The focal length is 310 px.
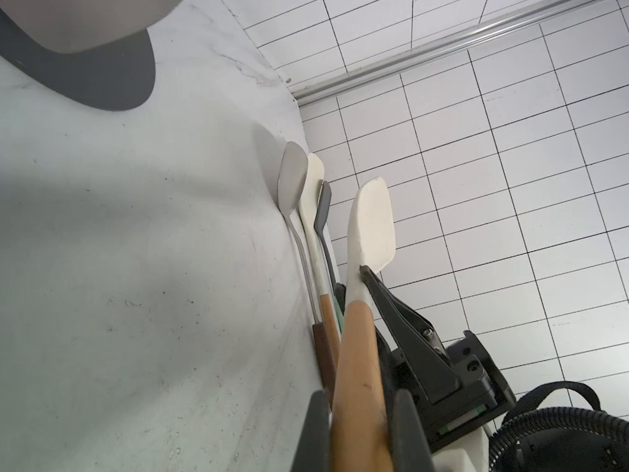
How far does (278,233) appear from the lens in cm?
43.1

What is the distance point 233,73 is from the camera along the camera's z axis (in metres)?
0.418

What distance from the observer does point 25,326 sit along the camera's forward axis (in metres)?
0.142

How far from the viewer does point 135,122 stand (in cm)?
23.0

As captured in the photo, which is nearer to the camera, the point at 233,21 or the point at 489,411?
the point at 489,411

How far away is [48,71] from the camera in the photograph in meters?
0.176

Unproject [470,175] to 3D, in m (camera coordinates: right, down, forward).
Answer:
(0.358, -0.129, 0.670)

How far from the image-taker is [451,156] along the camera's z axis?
2.244ft

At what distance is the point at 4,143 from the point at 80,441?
12.5 centimetres

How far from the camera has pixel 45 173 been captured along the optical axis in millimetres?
165

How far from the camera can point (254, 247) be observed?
351 mm

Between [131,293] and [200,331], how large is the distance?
0.062 metres

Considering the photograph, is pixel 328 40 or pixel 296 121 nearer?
pixel 328 40

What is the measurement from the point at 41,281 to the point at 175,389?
94mm

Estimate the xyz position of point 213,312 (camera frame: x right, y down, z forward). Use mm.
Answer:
(-77, 56, 258)

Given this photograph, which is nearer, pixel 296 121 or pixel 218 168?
pixel 218 168

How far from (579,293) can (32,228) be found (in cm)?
82.4

